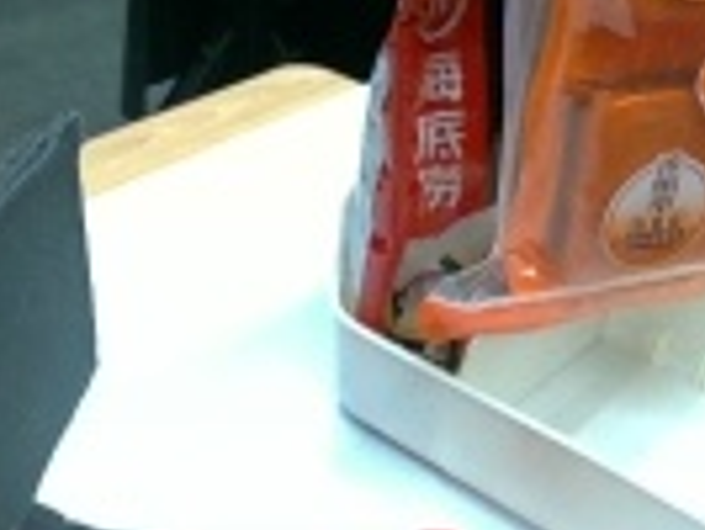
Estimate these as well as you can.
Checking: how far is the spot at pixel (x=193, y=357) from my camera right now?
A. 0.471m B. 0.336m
A
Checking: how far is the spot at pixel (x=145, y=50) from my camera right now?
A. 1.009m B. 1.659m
B
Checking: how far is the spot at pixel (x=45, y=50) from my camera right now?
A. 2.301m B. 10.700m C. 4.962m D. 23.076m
A
